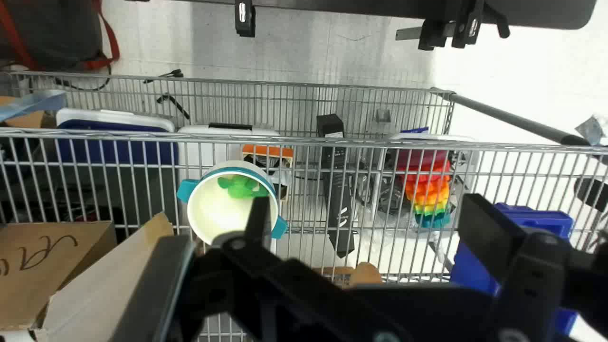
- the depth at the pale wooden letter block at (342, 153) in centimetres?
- There isn't a pale wooden letter block in this view.
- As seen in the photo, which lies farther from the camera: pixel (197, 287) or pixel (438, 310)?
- Pixel (197, 287)
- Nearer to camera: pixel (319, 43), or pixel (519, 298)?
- Pixel (519, 298)
